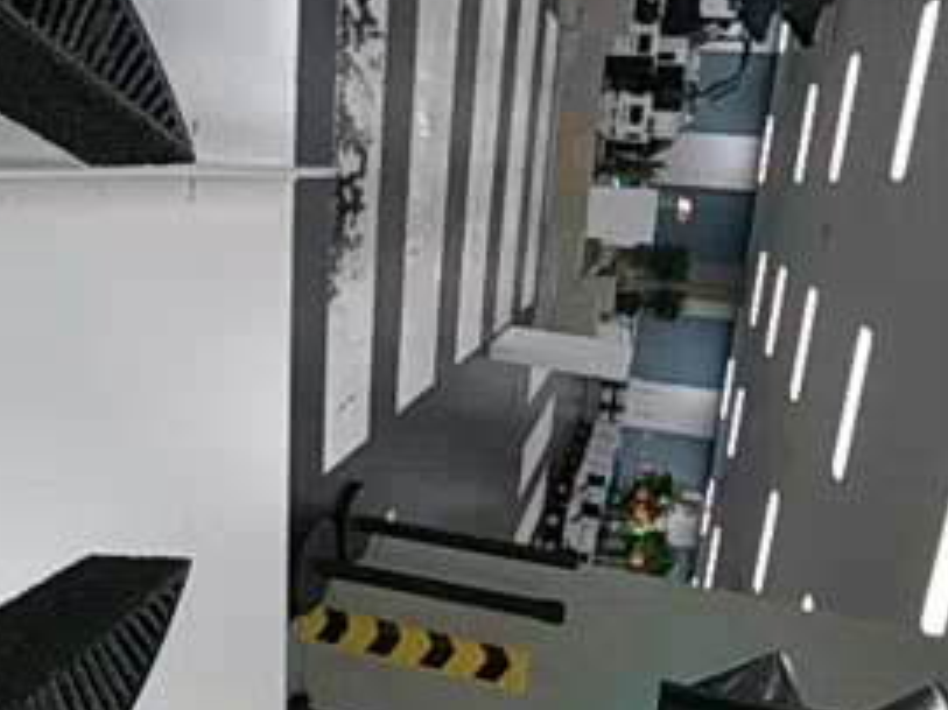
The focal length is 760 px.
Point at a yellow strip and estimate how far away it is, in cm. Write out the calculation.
Pixel: (463, 666)
Edges: (301, 625), (527, 672)
Span in pixels = √((527 - 301)² + (672 - 625)²) = 231 px
True span ≈ 78.2 cm
Distance = focal length · true span / span in pixels = 760 · 78.2 / 231 = 257.3 cm
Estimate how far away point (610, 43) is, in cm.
799.9
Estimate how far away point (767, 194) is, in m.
12.286
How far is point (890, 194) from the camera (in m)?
5.854
